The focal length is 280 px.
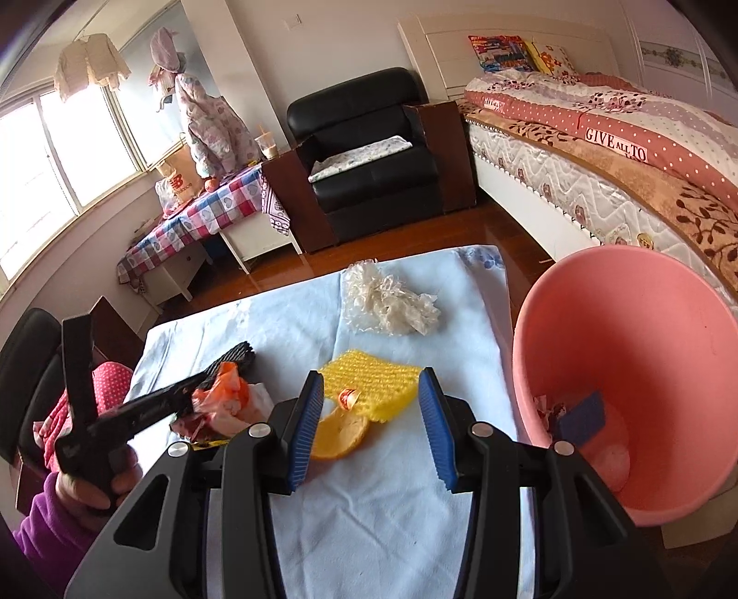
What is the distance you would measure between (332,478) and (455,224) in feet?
4.107

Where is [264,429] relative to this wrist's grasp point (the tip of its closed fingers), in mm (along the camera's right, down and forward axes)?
(-33, 2, -53)

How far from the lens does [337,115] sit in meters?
1.401

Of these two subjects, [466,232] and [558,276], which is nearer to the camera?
[558,276]

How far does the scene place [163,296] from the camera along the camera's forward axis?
5.304 feet

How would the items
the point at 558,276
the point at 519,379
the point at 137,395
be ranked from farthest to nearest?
the point at 137,395 > the point at 558,276 > the point at 519,379

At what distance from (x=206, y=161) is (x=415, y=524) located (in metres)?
1.773

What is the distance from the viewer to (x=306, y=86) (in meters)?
1.414

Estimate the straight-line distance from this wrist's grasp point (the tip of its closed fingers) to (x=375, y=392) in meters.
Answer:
0.054

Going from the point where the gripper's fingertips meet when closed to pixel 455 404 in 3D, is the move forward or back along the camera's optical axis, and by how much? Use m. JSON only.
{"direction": "back", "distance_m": 0.035}

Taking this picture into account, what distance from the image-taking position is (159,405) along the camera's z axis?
163 mm

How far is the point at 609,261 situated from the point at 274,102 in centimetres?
201.4

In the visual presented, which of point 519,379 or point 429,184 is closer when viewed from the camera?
point 519,379

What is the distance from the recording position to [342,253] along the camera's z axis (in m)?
1.379

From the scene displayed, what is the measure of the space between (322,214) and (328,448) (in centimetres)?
124.7

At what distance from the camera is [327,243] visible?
4.631 ft

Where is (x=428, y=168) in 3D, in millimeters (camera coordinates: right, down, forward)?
(255, -598, 1142)

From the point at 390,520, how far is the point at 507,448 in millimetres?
120

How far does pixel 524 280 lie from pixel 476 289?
31.17 inches

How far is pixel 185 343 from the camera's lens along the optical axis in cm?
35.0

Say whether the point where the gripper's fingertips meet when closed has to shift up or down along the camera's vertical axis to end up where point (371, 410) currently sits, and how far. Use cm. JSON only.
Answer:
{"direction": "down", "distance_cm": 2.7}

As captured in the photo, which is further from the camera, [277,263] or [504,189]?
[277,263]

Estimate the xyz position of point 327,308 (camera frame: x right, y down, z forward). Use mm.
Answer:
(-46, 5, 302)

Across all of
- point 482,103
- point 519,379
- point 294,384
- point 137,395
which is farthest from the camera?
point 482,103

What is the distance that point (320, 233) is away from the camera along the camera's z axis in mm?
1368

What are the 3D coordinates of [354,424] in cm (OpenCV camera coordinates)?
(-1.2, 8.8, 19.4)

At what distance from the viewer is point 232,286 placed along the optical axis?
1554 millimetres
